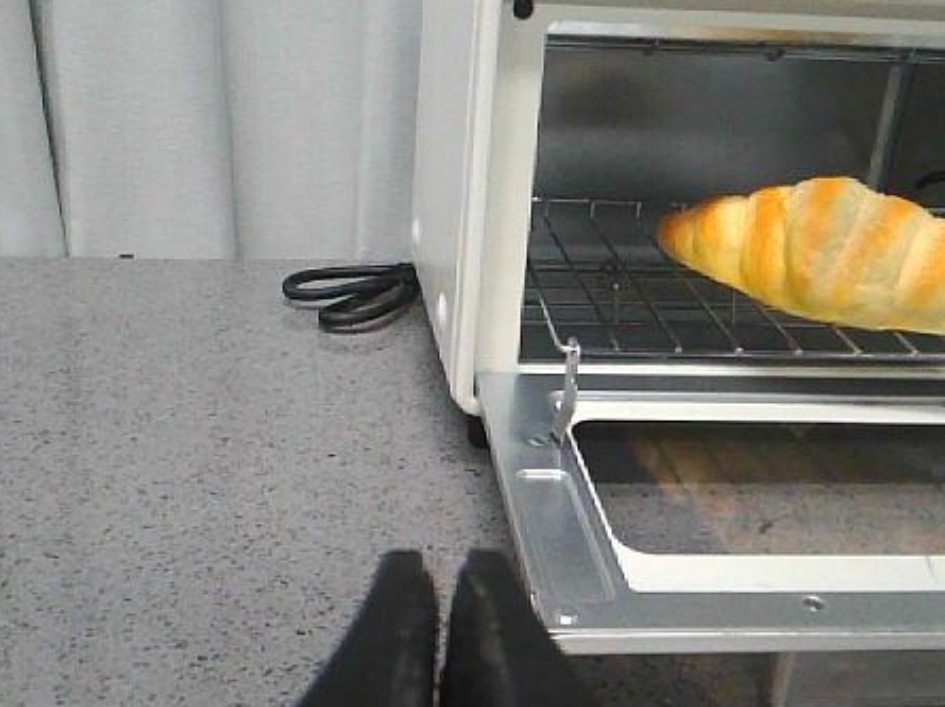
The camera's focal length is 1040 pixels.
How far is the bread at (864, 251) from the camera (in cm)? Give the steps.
Actual span ≈ 5.3 cm
Endpoints: (848, 324), (877, 194)
Span in pixels = sqrt((877 - 848)^2 + (324 - 194)^2) = 133 px
Depth = focal length * actual span / span in pixels = 1040 * 5.3 / 133 = 41.4 cm
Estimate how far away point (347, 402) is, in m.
0.497
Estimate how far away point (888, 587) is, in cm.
32.0
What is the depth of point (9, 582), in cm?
35.8
